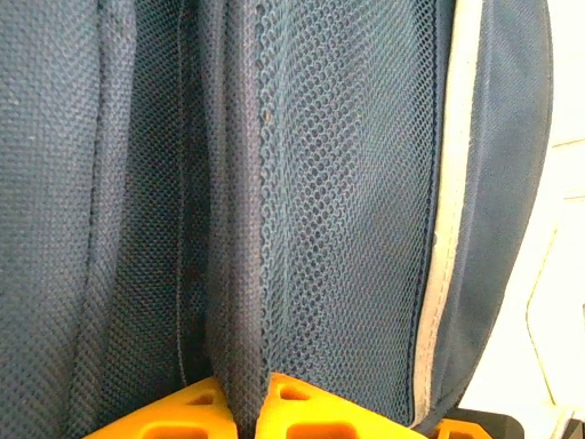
The approach-axis offset between the TCP and the grey reflective strip is five centimetres.
In image space, the end effector points at the grey reflective strip after moving up.
Lining my fingers up with the grey reflective strip takes a sideways move of five centimetres right.
